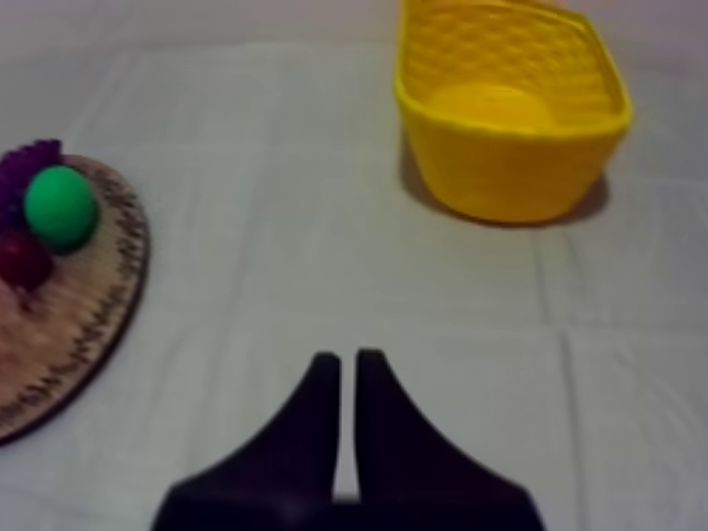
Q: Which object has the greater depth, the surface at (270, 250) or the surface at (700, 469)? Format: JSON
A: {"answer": "surface at (270, 250)"}
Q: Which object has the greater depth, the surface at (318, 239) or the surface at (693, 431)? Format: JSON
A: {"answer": "surface at (318, 239)"}
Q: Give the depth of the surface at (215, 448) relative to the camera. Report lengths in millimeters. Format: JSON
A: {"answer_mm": 323}
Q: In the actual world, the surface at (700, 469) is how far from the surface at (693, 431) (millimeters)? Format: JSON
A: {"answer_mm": 28}
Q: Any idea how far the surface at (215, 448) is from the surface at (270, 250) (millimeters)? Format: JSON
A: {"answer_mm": 159}
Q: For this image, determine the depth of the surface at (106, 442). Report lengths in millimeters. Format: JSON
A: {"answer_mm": 325}
